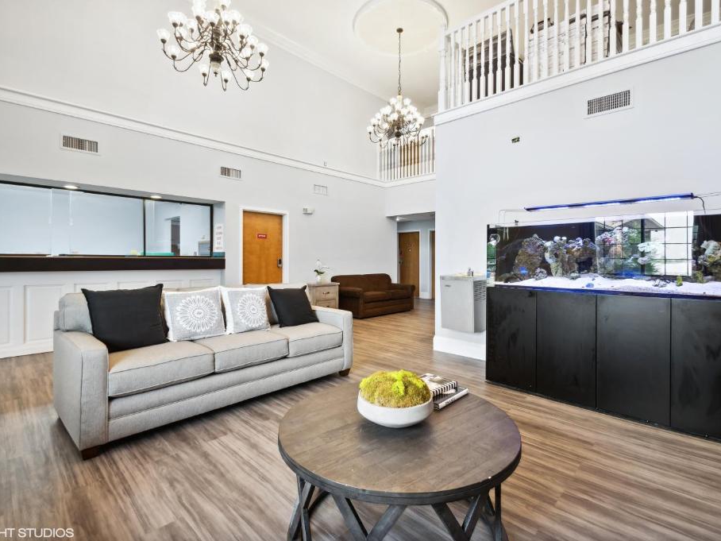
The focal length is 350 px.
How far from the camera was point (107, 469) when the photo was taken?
2.04 meters

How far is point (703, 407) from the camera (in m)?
2.21

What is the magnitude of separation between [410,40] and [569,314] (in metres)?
5.75

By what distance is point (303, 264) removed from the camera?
7257 mm

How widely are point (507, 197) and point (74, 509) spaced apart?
4.15 metres

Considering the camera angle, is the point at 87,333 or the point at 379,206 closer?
the point at 87,333

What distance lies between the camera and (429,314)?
7.49 metres

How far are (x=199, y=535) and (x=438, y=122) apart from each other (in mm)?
4552

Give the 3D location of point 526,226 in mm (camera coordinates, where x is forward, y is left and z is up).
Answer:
(3010, -1459, 390)

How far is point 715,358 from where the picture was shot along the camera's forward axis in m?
2.18

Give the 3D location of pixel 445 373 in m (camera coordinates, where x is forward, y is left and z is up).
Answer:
(3.57, -0.88, -1.06)

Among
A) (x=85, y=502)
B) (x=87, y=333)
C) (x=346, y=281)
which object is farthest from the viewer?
(x=346, y=281)

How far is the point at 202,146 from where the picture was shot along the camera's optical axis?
577 cm

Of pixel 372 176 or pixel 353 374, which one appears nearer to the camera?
pixel 353 374

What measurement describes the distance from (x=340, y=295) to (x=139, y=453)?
5.36m

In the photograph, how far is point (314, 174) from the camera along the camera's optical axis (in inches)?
291

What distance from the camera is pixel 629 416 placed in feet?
8.20

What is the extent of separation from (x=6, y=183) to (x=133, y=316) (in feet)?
11.7

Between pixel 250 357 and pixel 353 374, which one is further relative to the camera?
pixel 353 374

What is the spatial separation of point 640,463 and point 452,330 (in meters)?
2.45

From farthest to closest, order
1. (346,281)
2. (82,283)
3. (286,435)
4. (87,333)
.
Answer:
(346,281)
(82,283)
(87,333)
(286,435)

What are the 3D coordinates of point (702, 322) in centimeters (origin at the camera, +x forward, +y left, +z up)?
(222, -228, -35)

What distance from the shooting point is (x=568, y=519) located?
1530 millimetres
